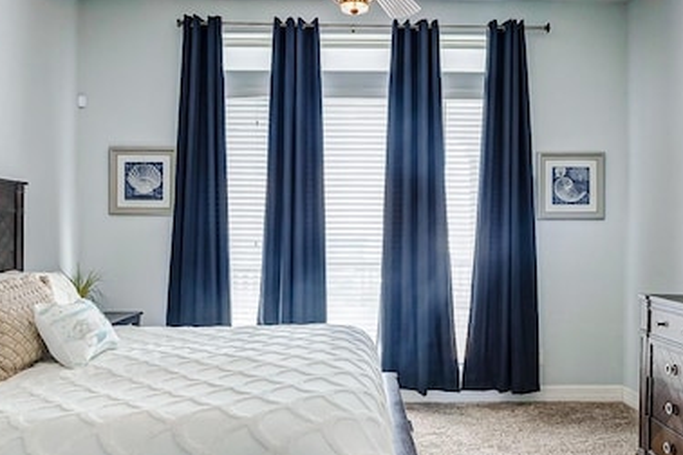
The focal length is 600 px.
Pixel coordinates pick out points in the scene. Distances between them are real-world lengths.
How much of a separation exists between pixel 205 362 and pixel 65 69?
126 inches

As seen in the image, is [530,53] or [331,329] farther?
[530,53]

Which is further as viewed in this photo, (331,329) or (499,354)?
(499,354)

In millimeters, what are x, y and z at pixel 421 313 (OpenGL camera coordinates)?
(595, -634, -4357)

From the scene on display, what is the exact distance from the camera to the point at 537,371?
4367 millimetres

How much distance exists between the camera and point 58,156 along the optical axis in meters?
4.42

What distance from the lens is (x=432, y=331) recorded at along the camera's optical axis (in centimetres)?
436

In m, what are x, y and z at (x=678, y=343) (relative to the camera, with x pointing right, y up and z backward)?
(1.62, -0.56, -2.78)

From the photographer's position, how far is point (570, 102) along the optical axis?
4.57 m

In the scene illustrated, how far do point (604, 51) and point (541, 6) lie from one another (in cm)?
59

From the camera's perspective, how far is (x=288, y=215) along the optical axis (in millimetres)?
4434

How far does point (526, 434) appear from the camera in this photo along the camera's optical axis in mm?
3675

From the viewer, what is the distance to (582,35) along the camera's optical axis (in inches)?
180

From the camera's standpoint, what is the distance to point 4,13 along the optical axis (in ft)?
12.5

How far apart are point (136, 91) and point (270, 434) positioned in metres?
3.79

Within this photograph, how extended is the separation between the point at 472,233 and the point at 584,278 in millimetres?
929

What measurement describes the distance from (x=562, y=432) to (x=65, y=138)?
13.1 feet

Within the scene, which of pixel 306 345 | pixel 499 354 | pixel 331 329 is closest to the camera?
pixel 306 345

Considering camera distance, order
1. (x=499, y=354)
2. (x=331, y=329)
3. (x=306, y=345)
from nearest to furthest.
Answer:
(x=306, y=345)
(x=331, y=329)
(x=499, y=354)

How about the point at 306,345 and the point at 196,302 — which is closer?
the point at 306,345

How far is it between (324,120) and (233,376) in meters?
2.97

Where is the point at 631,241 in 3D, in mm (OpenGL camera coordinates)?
(2203, -106, -4440)

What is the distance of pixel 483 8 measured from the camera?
459 centimetres
